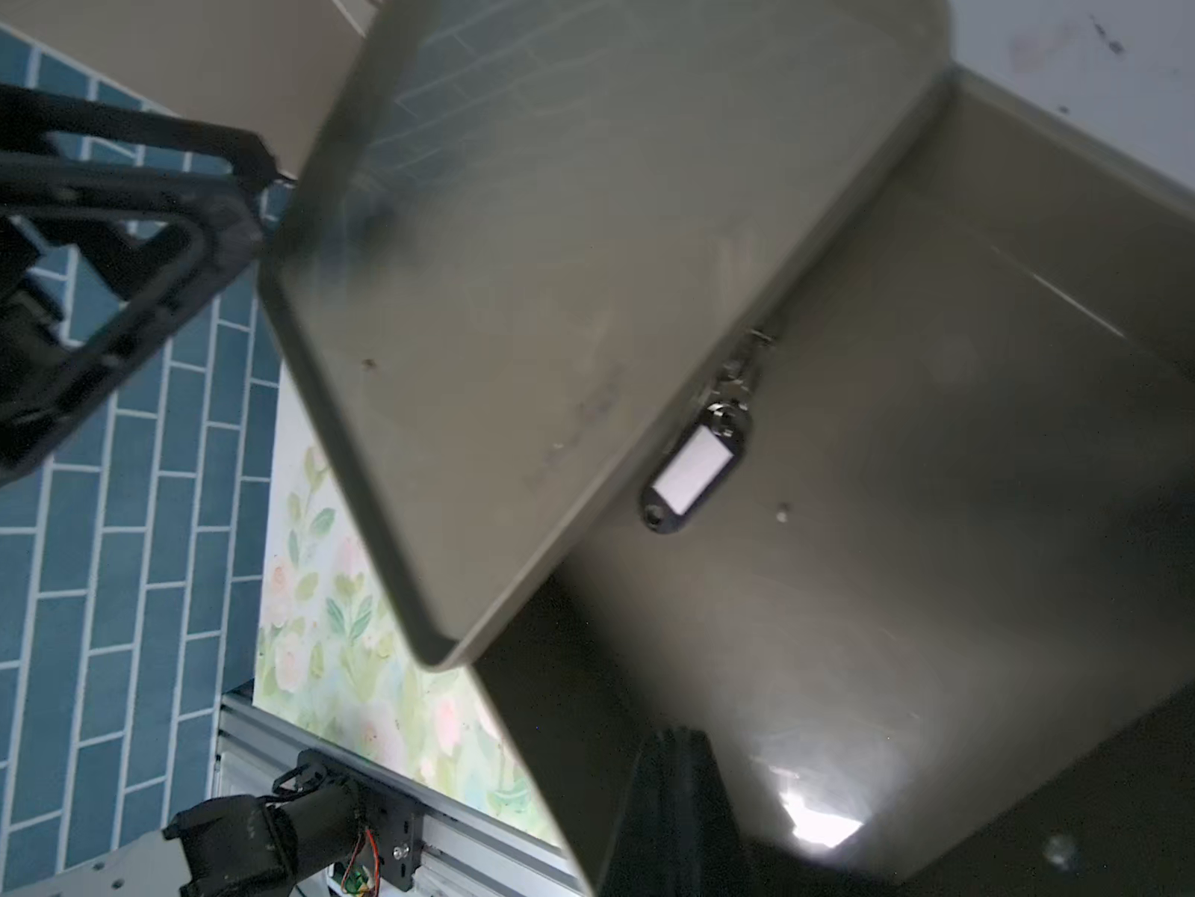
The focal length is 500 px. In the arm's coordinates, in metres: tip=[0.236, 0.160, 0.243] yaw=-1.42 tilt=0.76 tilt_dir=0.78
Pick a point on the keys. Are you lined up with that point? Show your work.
Keys: at (688, 473)
Spot straight below the gripper: (795, 657)
Gap right in the picture ≈ -0.031 m
Gap up in the picture ≈ 0.058 m
Picture right, in the arm's axes = (cos(yaw), sin(yaw)) = (cos(-1.42), sin(-1.42)) = (0.150, -0.989)
Picture up, in the arm's axes = (-sin(yaw), cos(yaw)) = (0.989, 0.150)
Move = gap right × picture right + gap up × picture up = -0.031 × (0.150, -0.989) + 0.058 × (0.989, 0.150) = (0.053, 0.039) m
New position = tip + move = (0.236, 0.160) + (0.053, 0.039) = (0.289, 0.199) m
Distance to move = √(0.053² + 0.039²) = 0.066 m
Lined up (within 0.02 m)? 0.066 ≥ 0.02, so no
